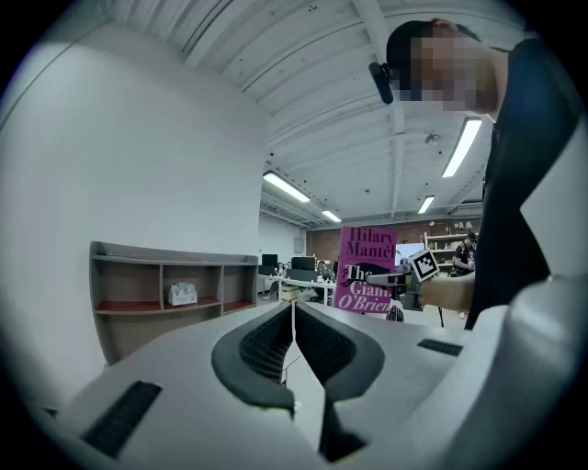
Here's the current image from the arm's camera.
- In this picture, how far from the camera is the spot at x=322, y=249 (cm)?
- 498 cm
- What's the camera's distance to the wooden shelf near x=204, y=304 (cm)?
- 60 cm
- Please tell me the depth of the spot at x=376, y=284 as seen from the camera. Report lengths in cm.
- 32 cm
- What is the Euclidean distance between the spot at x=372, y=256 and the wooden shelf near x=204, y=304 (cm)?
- 79 cm
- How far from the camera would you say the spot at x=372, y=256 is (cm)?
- 36 cm
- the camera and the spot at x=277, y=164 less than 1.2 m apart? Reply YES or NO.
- NO
